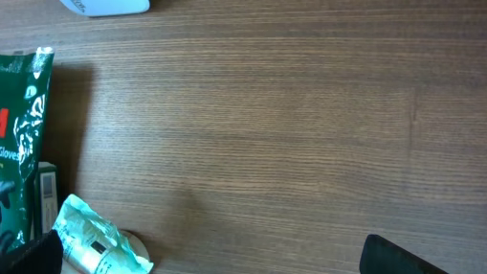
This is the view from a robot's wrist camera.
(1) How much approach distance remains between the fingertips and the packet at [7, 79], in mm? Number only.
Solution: 244
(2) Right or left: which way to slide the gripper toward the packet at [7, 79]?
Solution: left
